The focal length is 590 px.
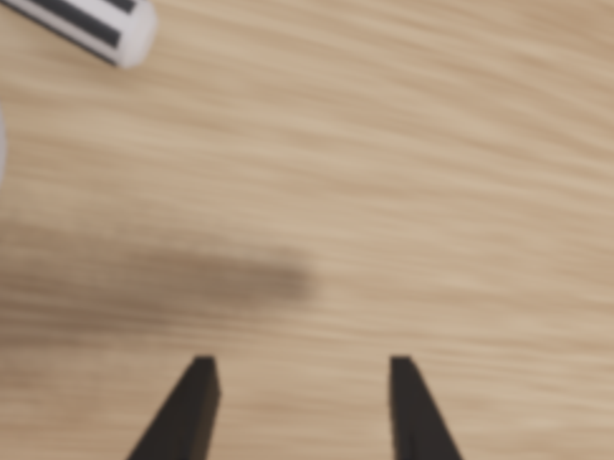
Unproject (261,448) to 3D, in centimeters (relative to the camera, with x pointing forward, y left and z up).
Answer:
(18.7, 1.5, -7.2)

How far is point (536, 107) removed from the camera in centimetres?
21.2

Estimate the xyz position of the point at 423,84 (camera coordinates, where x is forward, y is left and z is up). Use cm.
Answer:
(20.3, -3.9, 4.7)

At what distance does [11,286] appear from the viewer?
173 millimetres

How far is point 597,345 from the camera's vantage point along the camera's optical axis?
21.7 centimetres

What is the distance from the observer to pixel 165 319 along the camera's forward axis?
182 mm

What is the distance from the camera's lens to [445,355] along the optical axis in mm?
203

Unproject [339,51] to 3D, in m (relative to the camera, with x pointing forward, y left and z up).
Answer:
(0.196, -0.011, 0.055)

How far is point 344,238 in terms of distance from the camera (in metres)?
0.195

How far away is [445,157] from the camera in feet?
0.669

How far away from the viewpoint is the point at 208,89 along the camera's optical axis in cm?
18.7

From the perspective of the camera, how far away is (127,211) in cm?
18.0
